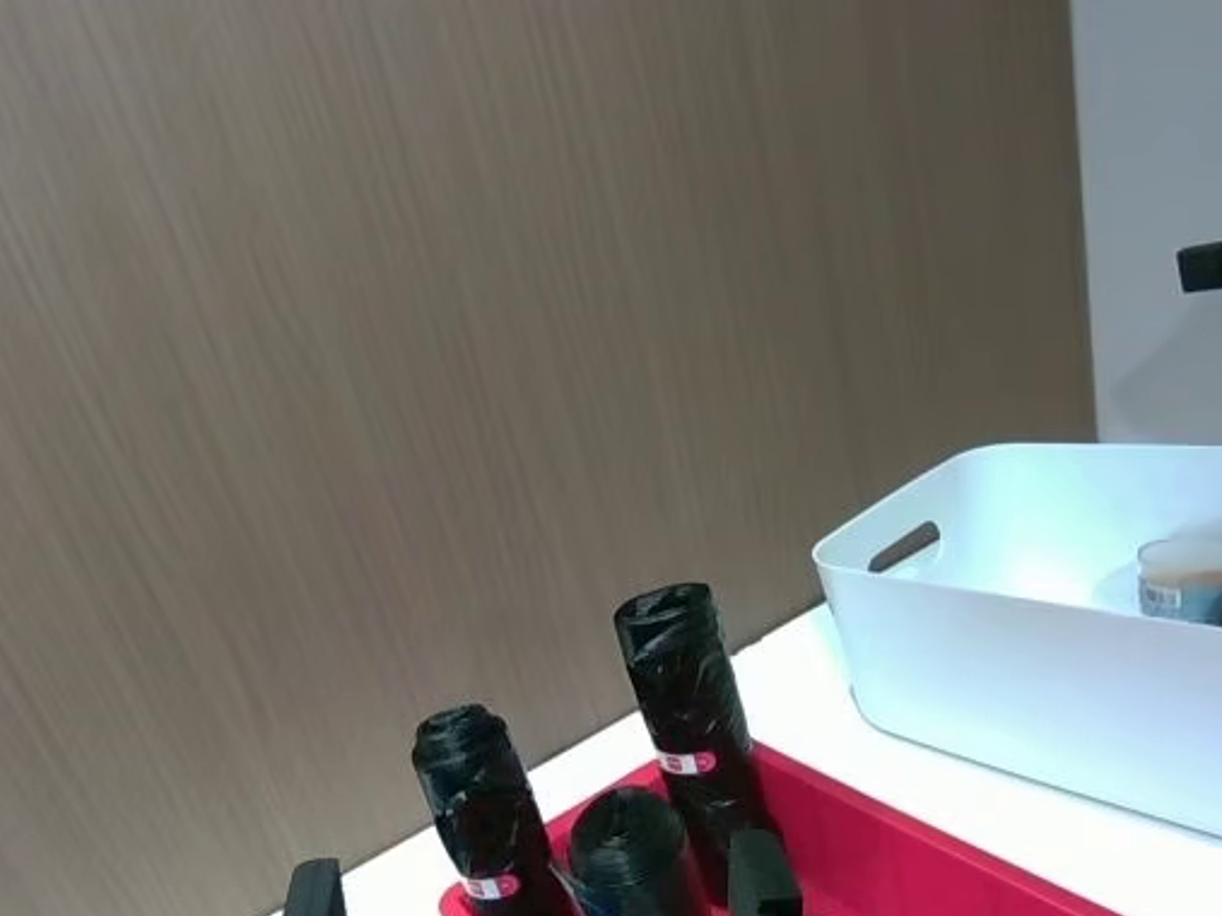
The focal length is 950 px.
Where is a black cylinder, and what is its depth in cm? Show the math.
Location: (471, 770)
Edge pixels: (463, 887), (551, 854)
Size in pixels = √((551 − 463)² + (887 − 854)²) = 94 px
Physical size ≈ 4.0 cm
Depth = focal length × physical size / size in pixels = 950 × 4.0 / 94 = 40.4 cm
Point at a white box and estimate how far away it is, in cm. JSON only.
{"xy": [1001, 649], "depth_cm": 46.5}
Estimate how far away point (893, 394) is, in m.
0.739
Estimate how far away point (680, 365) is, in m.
0.648
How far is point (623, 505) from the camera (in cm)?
64.8
